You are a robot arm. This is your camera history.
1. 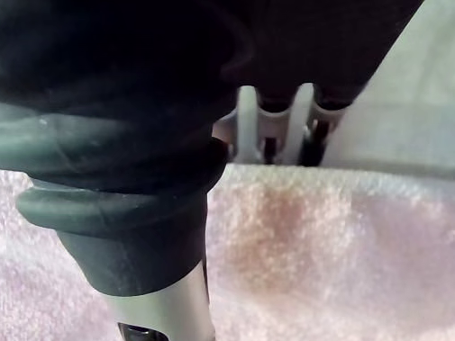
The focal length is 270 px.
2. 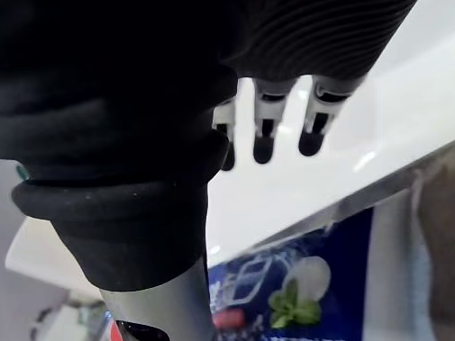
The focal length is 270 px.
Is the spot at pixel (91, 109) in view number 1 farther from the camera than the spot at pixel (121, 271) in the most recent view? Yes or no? No.
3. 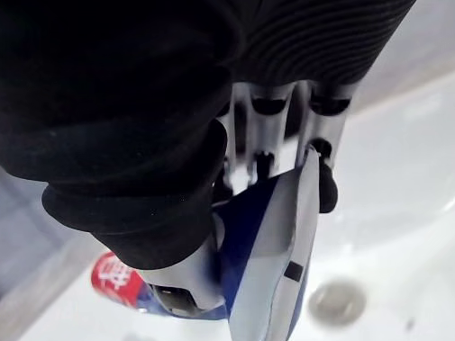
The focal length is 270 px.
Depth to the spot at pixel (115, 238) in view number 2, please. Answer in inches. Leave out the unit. 2.8
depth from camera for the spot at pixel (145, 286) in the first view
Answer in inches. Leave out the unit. 2.8
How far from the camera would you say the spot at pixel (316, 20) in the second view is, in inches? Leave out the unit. 2.8
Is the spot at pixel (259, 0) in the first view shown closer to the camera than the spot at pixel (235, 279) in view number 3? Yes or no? Yes.
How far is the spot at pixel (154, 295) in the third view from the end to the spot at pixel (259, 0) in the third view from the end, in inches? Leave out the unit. 3.1
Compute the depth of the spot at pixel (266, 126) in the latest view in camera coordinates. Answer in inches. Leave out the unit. 5.5
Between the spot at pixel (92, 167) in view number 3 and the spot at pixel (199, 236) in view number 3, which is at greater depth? spot at pixel (199, 236) in view number 3
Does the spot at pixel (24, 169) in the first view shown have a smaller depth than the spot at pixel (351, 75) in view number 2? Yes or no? Yes.
